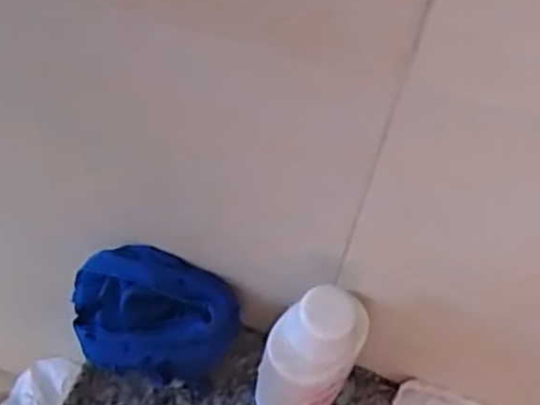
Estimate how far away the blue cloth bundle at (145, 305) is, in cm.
62.0
